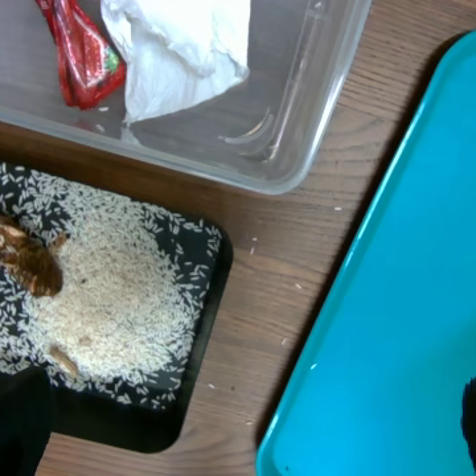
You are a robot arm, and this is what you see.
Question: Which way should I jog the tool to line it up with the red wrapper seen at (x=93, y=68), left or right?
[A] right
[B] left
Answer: [B]

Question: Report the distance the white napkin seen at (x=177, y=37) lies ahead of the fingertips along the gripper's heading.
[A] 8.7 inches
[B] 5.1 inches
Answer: [A]

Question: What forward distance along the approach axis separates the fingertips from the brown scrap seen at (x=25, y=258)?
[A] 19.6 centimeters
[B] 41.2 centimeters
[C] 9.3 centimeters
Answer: [A]

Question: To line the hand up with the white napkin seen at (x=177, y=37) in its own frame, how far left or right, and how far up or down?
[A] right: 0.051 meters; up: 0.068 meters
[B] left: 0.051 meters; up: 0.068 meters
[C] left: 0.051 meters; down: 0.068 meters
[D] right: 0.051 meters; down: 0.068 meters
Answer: [B]

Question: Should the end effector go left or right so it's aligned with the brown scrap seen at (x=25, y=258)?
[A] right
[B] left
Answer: [B]

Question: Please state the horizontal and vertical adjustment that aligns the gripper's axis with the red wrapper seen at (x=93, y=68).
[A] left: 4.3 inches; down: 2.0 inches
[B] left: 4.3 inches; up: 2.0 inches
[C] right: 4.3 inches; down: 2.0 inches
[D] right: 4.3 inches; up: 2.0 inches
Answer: [B]

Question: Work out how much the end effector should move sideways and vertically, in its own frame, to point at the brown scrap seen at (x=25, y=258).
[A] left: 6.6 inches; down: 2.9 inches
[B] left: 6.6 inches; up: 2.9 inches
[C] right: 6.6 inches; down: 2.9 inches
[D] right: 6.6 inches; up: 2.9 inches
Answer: [A]

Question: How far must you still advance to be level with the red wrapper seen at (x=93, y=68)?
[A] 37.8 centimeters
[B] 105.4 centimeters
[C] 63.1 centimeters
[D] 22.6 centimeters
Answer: [D]

